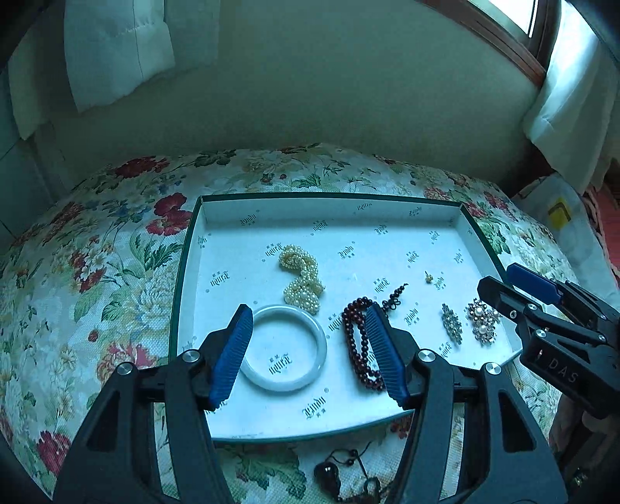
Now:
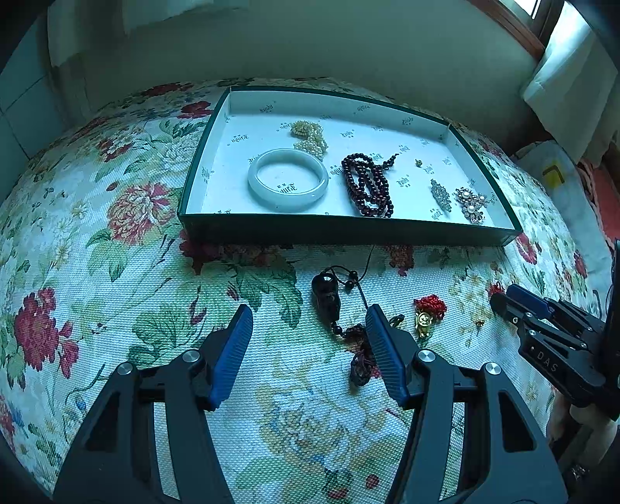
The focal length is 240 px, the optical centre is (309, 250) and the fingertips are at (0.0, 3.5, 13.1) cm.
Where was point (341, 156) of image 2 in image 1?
[341, 303]
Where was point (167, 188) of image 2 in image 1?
[150, 355]
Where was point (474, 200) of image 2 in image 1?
[487, 317]
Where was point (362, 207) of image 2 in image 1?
[365, 382]
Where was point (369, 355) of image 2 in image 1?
out of view
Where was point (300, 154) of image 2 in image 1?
[293, 312]
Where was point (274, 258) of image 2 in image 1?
[276, 447]
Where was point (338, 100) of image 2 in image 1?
[333, 202]
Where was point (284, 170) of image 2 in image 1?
[275, 333]
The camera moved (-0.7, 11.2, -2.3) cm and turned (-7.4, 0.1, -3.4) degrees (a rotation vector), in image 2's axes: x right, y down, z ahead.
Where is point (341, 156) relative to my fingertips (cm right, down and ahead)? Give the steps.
Match in image 1: (341, 303)
Lens distortion: small
Corrected for the turn = (341, 303) rotated by (7.4, -0.1, 3.4) degrees = (338, 273)
Disparity in y = 273 - 156 = 117 px
Pixels from centre = 273 - 250 = 23 px
Depth = (focal length * move down - pixels from centre * move ahead) / disparity = (240 * 11.2 - 23 * (-2.3)) / 117 = (2688 - (-52.9)) / 117 = 2740.9 / 117 = 23.4 cm
Right of the camera: about 3.4 cm
Down from the camera: about -9.7 cm
From the fingertips = (right, down, depth) - fingertips = (3.4, -9.7, 23.4) - (0.0, 3.5, 13.1) = (3.4, -13.2, 10.3) cm
Between the fingers? no
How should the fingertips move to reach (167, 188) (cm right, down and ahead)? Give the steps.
Match in image 1: (150, 355)
Lens distortion: too large to triangulate
Depth by eye: about 18.0 cm
Right of the camera: about -12.6 cm
Down from the camera: about -5.5 cm
From the fingertips = (right, down, depth) - fingertips = (-12.6, -5.5, 18.0) - (0.0, 3.5, 13.1) = (-12.6, -9.0, 4.9) cm
Between the fingers? no
